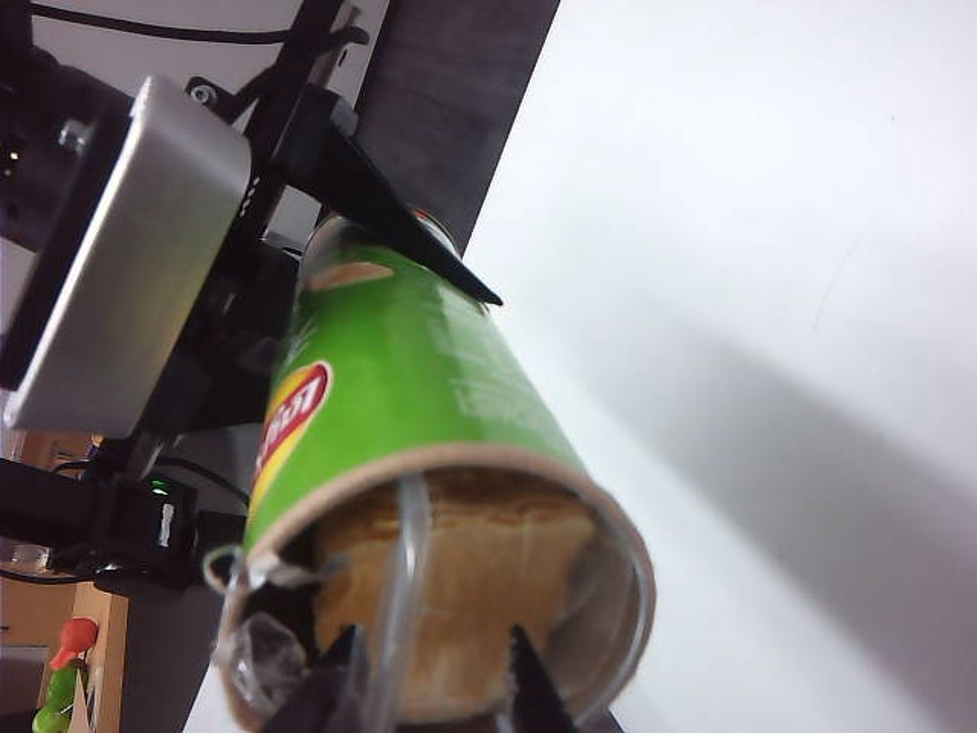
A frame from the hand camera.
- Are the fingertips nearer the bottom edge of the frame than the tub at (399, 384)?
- yes
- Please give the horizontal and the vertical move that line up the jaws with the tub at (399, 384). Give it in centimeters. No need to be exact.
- 1 centimeter to the left and 1 centimeter up
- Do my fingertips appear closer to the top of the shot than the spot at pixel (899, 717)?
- yes
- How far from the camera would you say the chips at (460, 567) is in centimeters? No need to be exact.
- 11 centimeters
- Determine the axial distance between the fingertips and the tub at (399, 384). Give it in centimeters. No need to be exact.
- 5 centimeters
